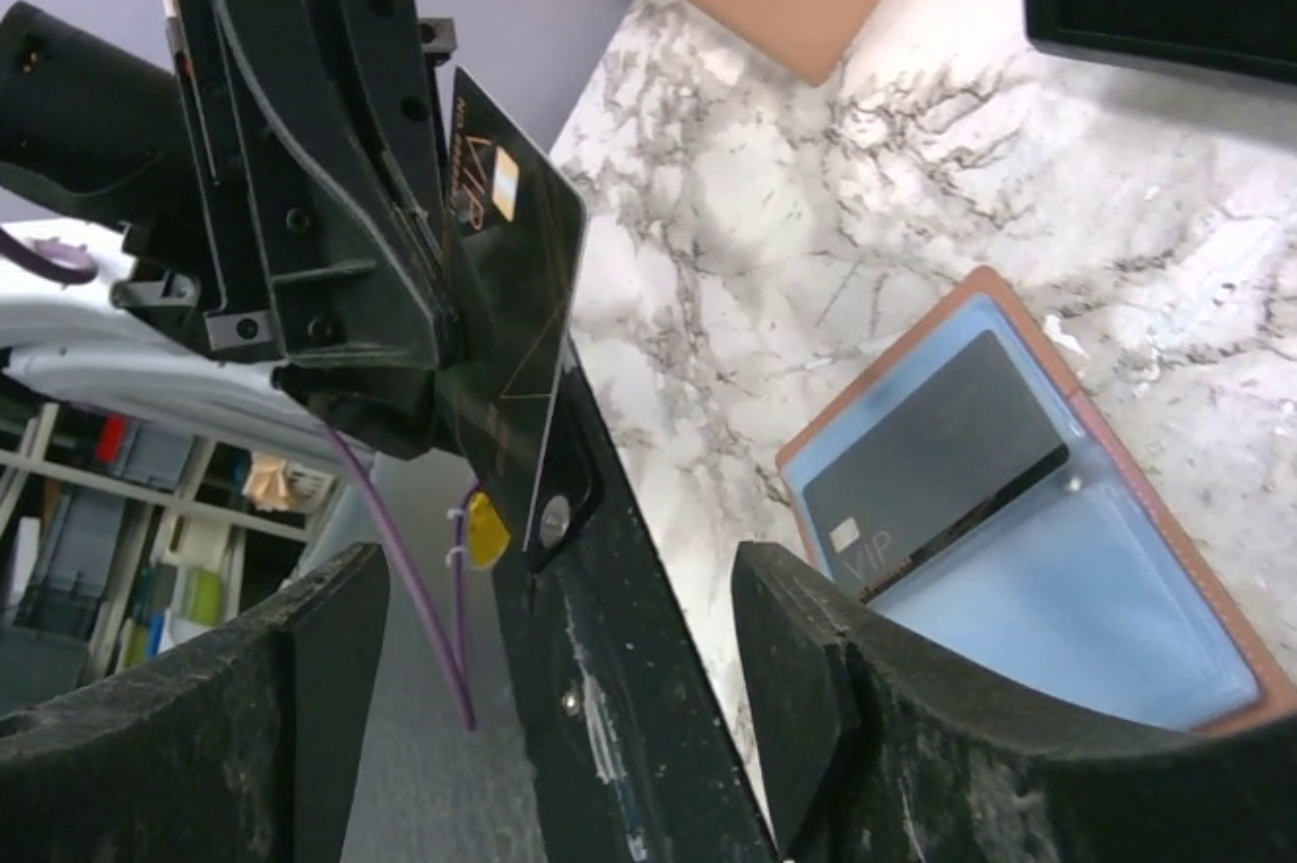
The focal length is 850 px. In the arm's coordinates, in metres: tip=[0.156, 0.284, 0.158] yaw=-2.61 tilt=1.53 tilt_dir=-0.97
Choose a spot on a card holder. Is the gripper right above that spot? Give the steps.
Card holder: pixel (1064, 591)
Spot straight below the gripper: (1043, 706)
Gap right in the picture ≈ 0.019 m
Gap up in the picture ≈ 0.022 m
Picture right, in the arm's axes = (cos(yaw), sin(yaw)) = (cos(-2.61), sin(-2.61)) = (-0.862, -0.507)
Picture up, in the arm's axes = (-sin(yaw), cos(yaw)) = (0.507, -0.862)
Move = gap right × picture right + gap up × picture up = 0.019 × (-0.862, -0.507) + 0.022 × (0.507, -0.862) = (-0.005, -0.029) m
Goal = tip + move = (0.156, 0.284) + (-0.005, -0.029) = (0.151, 0.255) m
Length of the move = √((-0.005)² + (-0.029)²) = 0.029 m
Lined up (within 0.02 m)? 0.029 ≥ 0.02, so no
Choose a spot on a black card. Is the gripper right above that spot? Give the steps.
Black card: pixel (960, 446)
Spot straight below the gripper: (1043, 706)
Gap right in the picture ≈ 0.005 m, ignoring height (the point only appears left of the landing spot because of the viewpoint)
Gap up in the picture ≈ 0.075 m
Picture right, in the arm's axes = (cos(yaw), sin(yaw)) = (cos(-2.61), sin(-2.61)) = (-0.862, -0.507)
Picture up, in the arm's axes = (-sin(yaw), cos(yaw)) = (0.507, -0.862)
Move = gap right × picture right + gap up × picture up = 0.005 × (-0.862, -0.507) + 0.075 × (0.507, -0.862) = (0.034, -0.067) m
Goal = tip + move = (0.156, 0.284) + (0.034, -0.067) = (0.190, 0.217) m
Length of the move = √(0.034² + (-0.067)²) = 0.075 m
Lined up (within 0.02 m)? 0.075 ≥ 0.02, so no
